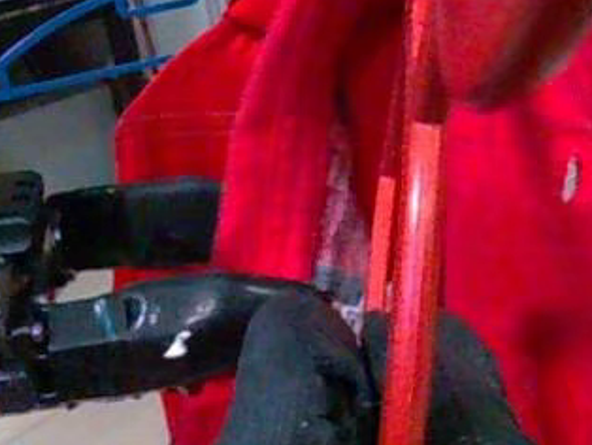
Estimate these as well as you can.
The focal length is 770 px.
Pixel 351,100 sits 18.5 cm from the camera.
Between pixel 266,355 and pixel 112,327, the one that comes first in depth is pixel 266,355.
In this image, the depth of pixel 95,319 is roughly 18.3 cm.
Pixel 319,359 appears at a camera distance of 7.4 cm.
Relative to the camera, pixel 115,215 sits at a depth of 23.2 cm.
